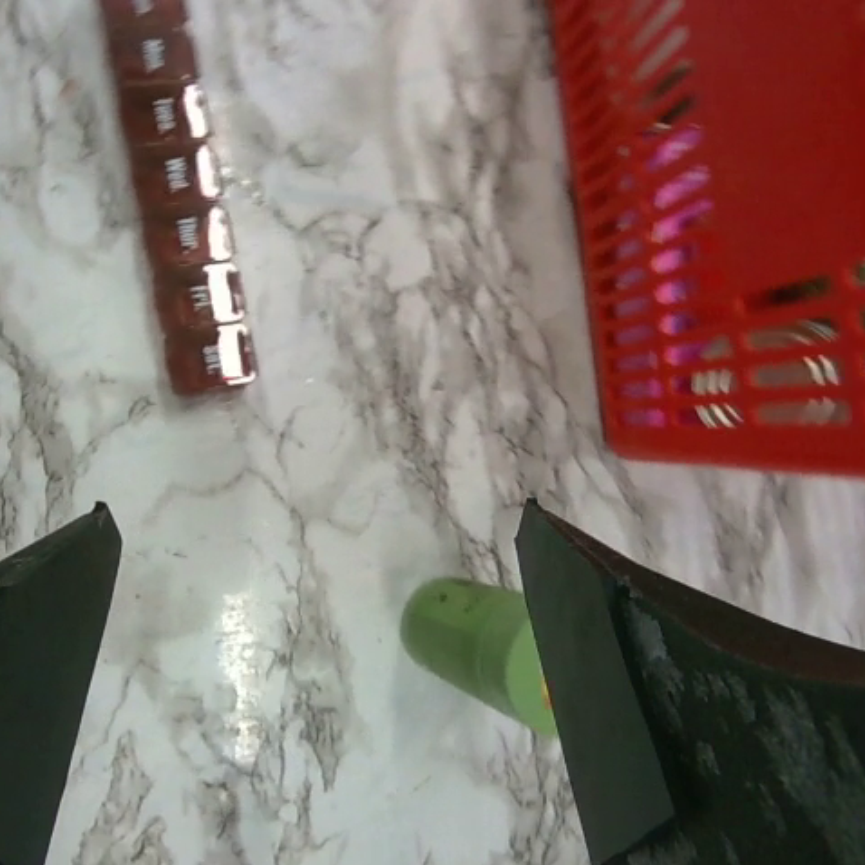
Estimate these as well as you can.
the green bottle axial distance ahead of gripper - 4.7 centimeters
the green bottle lateral side vs the fingertips - right
